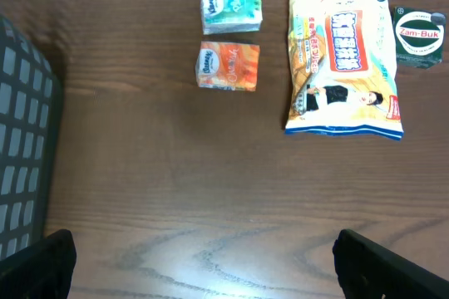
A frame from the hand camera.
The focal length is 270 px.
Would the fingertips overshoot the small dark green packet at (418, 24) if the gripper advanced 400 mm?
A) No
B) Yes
B)
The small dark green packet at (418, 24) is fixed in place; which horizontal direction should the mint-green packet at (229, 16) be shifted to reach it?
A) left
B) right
B)
